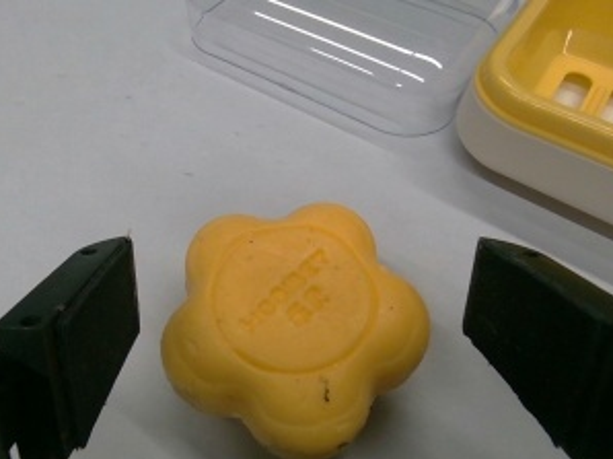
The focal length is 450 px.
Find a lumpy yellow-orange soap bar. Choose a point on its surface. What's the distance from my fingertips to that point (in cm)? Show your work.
Where the fingertips would meet: pixel (297, 272), depth: about 11.2 cm
Lumpy yellow-orange soap bar: pixel (297, 330), depth: about 9.9 cm
Ahead = object depth - fingertip depth = 9.9 - 11.2 = -1.3 cm
Right of the fingertips: about -0.1 cm
Down from the fingertips: about 1.2 cm
Straight-line distance = sqrt(ahead^2 + right^2 + down^2) = sqrt((-1.3)^2 + (-0.1)^2 + 1.2^2) = 1.8 cm
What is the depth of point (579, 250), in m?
0.15
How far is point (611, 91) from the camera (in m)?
0.17
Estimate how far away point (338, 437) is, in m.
0.09
